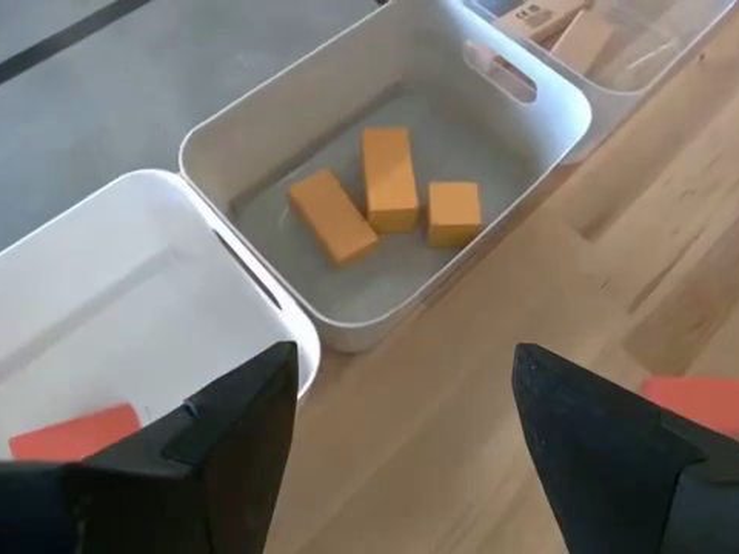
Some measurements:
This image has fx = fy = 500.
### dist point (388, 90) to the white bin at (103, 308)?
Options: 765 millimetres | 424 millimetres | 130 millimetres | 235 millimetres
235 millimetres

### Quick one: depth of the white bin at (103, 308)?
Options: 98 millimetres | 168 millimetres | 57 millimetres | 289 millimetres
289 millimetres

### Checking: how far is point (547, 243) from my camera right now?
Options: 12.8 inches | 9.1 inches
12.8 inches

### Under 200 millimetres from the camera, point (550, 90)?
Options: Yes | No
No

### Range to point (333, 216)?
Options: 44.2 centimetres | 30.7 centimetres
30.7 centimetres

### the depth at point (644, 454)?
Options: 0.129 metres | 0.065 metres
0.065 metres

